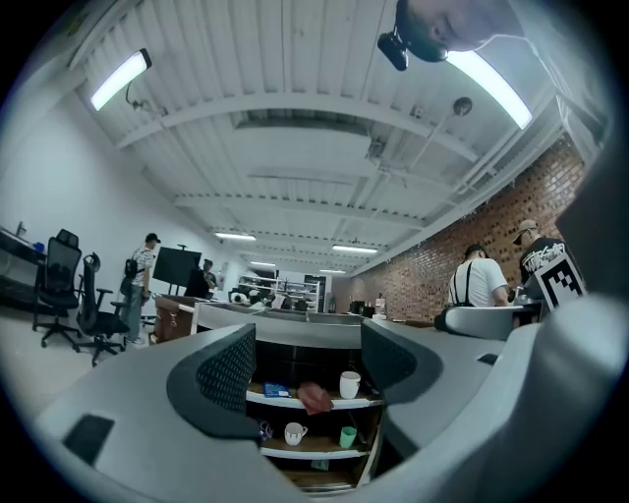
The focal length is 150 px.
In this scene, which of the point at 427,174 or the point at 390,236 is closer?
the point at 427,174

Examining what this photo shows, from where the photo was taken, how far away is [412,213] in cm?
272.1

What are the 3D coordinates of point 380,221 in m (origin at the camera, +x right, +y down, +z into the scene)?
(1.440, -0.565, 2.851)

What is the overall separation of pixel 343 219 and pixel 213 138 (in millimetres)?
2848

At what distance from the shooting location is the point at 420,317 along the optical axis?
2.553 metres

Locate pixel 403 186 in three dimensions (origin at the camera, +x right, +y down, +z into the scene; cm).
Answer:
(121.2, -82.3, 167.0)

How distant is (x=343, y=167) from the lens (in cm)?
156.6

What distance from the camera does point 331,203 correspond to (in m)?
2.810

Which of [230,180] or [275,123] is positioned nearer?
[275,123]

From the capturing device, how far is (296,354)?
782 mm

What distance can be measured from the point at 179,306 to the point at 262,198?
2.669m

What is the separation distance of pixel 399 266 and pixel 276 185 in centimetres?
365.0

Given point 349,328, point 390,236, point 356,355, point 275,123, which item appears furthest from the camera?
point 390,236

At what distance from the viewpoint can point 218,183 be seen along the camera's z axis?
7.837 feet

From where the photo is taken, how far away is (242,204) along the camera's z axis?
9.076ft

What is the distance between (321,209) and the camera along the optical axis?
9.157 ft

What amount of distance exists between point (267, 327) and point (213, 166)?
2660 mm

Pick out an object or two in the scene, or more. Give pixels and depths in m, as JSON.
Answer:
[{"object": "brick wall", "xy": [443, 265], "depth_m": 2.200}]
